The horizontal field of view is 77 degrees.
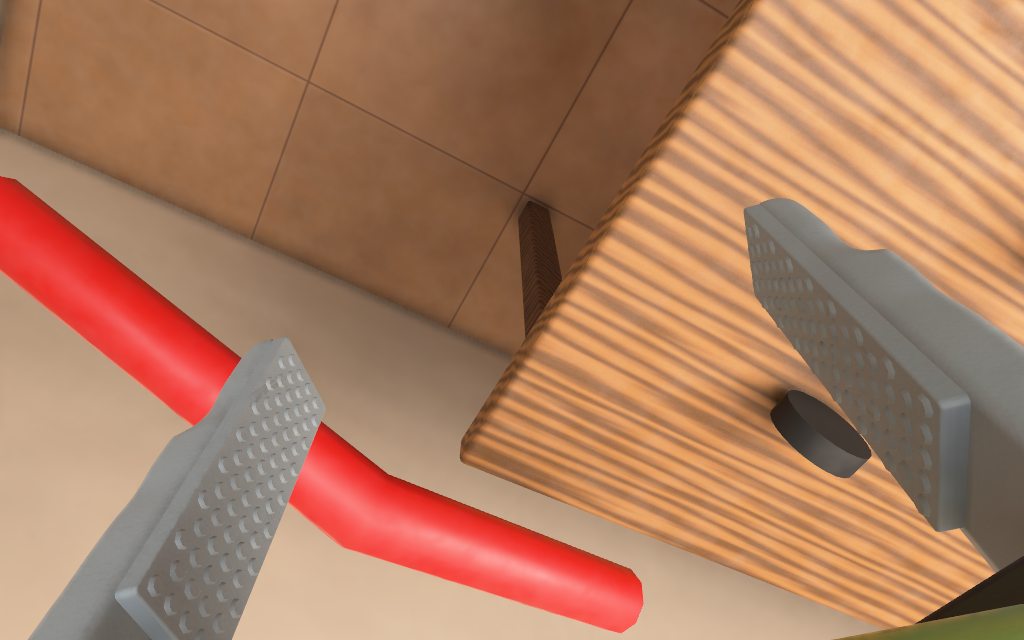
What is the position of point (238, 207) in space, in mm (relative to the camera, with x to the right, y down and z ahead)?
(-550, -226, 1287)

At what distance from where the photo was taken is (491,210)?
1297 millimetres

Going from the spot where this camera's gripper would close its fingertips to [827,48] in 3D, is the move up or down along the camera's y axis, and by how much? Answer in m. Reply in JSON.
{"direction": "up", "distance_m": 0.205}

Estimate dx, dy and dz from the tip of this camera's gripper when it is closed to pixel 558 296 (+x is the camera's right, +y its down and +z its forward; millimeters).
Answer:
(42, -21, 457)

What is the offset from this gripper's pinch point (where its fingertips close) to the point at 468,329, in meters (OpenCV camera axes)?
(-0.099, 0.022, 1.285)

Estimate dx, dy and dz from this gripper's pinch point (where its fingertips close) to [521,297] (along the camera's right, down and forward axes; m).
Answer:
(0.019, -0.048, 1.248)

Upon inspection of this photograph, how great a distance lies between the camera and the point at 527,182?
1.27 meters

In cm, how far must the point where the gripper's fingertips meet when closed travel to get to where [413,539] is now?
35.8

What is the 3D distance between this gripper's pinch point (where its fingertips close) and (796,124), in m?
0.46

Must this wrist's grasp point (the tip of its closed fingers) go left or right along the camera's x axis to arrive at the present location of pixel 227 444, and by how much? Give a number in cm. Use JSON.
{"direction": "left", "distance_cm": 5.3}

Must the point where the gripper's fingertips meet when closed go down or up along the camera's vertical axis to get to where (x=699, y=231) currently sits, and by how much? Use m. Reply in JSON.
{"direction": "up", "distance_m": 0.076}

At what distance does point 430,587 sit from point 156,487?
32.02 inches

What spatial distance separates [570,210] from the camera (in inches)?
51.15

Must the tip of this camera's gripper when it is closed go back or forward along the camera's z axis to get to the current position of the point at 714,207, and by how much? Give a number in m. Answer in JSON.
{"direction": "forward", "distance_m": 0.400}

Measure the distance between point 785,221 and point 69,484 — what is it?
33.10 inches

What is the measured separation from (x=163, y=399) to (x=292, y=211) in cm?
90.0

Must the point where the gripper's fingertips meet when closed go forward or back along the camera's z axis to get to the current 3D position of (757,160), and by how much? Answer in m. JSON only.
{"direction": "forward", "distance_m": 0.381}

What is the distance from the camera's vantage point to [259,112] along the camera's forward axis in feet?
3.93

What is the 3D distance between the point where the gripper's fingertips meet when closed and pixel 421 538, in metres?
0.36

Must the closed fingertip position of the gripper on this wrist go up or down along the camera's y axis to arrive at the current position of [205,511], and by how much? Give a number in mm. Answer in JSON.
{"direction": "down", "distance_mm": 32}
